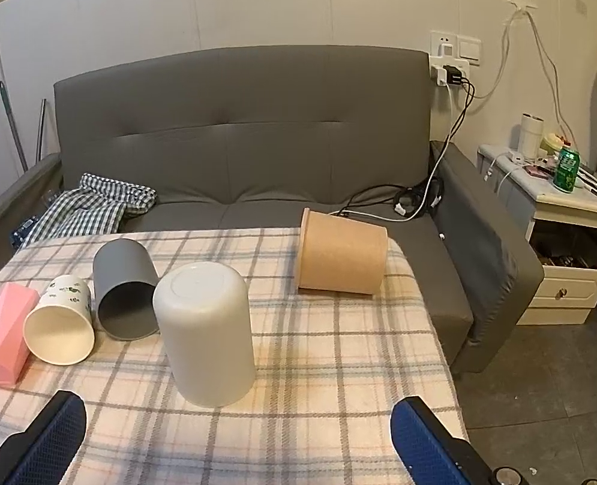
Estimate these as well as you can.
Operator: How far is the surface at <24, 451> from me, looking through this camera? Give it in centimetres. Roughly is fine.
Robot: ~6 centimetres.
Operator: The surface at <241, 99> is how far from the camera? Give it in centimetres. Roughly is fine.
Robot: ~96 centimetres.
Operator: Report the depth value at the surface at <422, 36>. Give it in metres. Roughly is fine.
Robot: ~0.95 metres.
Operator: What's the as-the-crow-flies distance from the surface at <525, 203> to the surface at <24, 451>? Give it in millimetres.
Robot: ~1075 millimetres.
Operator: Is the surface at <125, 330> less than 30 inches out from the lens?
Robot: Yes.
